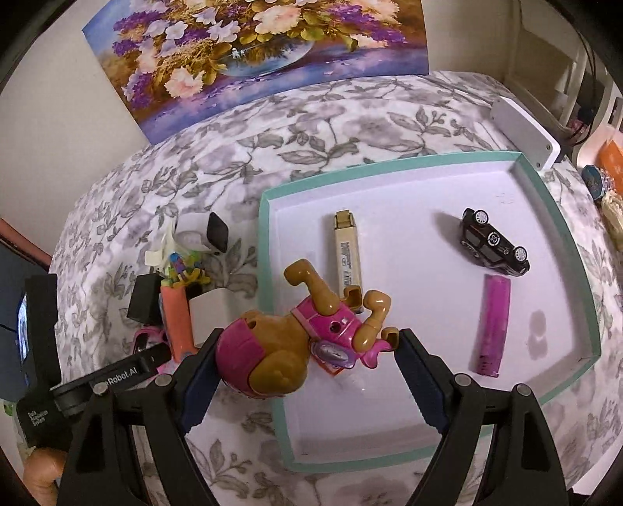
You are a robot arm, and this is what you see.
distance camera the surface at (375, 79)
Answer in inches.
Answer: 11.8 in.
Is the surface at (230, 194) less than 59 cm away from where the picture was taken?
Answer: Yes.
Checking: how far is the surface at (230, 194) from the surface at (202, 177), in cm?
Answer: 7.1 cm.
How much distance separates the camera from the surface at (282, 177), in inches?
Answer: 9.6 in.
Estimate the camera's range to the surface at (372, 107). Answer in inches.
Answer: 10.4 in.
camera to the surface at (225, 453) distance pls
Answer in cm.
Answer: 15.5 cm.
